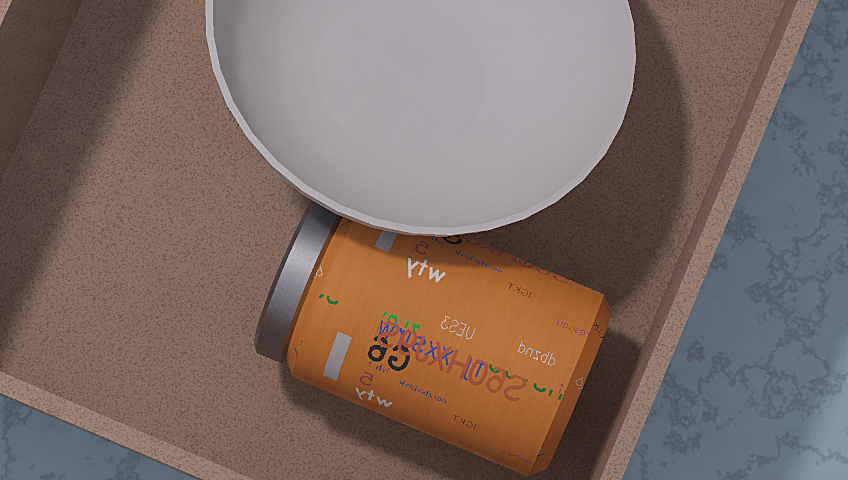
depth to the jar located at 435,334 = 102.0 centimeters
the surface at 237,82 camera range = 104.0 centimeters
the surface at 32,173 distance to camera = 111.2 centimeters
